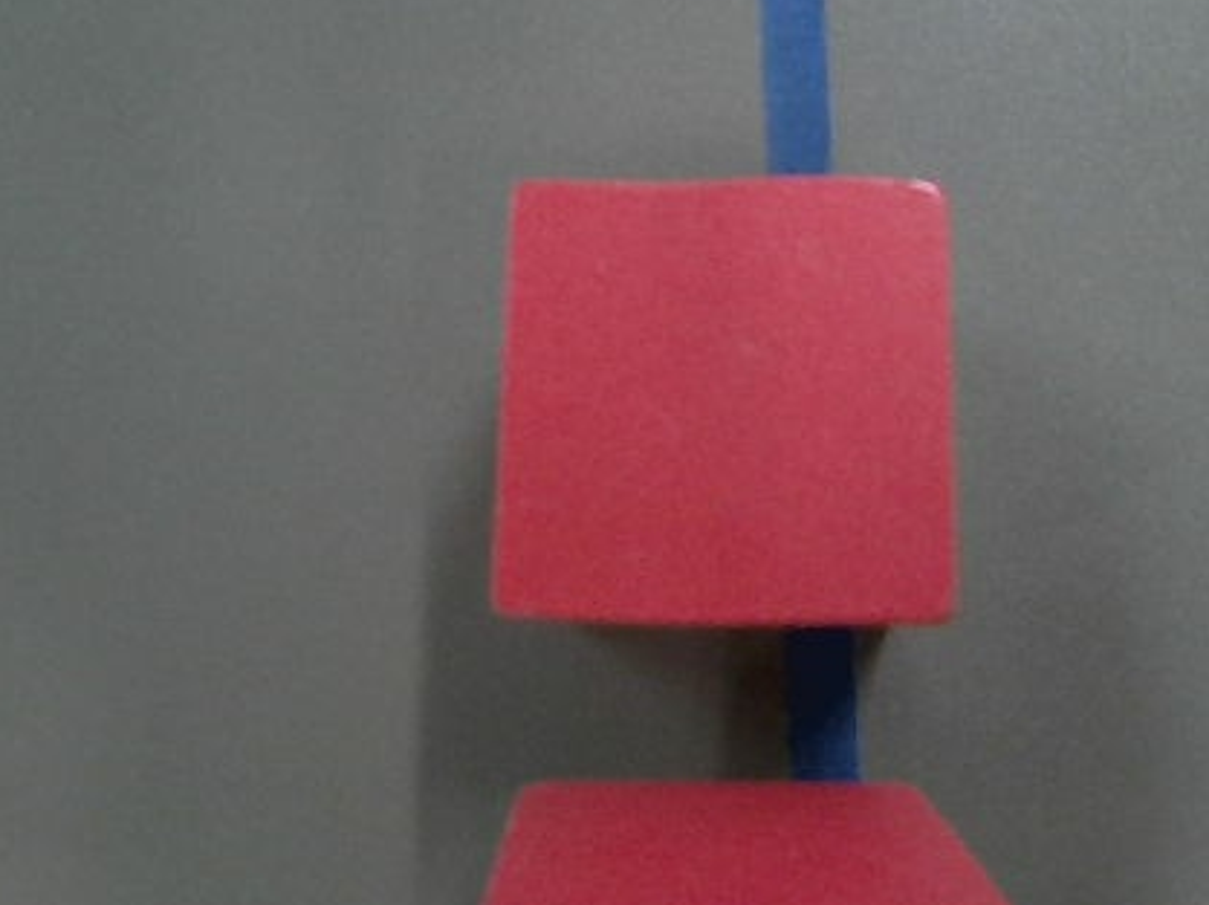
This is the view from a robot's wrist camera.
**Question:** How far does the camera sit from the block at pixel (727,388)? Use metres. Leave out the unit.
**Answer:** 0.150

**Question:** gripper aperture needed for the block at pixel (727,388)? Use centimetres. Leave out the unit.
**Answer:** 5.0

